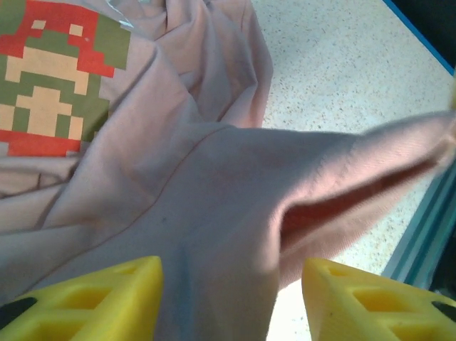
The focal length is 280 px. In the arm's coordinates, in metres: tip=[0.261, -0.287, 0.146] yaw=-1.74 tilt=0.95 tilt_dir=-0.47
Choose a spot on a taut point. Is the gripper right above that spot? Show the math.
Taut point: pixel (435, 139)
Going straight down, the gripper lands at: (231, 271)
Gap right in the picture ≈ 0.033 m
Gap up in the picture ≈ 0.029 m
Picture right, in the arm's axes = (cos(yaw), sin(yaw)) = (cos(-1.74), sin(-1.74)) = (-0.168, -0.986)
Picture up, in the arm's axes = (-sin(yaw), cos(yaw)) = (0.986, -0.168)
Move = gap right × picture right + gap up × picture up = 0.033 × (-0.168, -0.986) + 0.029 × (0.986, -0.168) = (0.023, -0.037) m
New position = tip + move = (0.261, -0.287) + (0.023, -0.037) = (0.284, -0.324) m
Length of the move = √(0.023² + (-0.037)²) = 0.044 m
Lined up (within 0.02 m)? 0.044 ≥ 0.02, so no
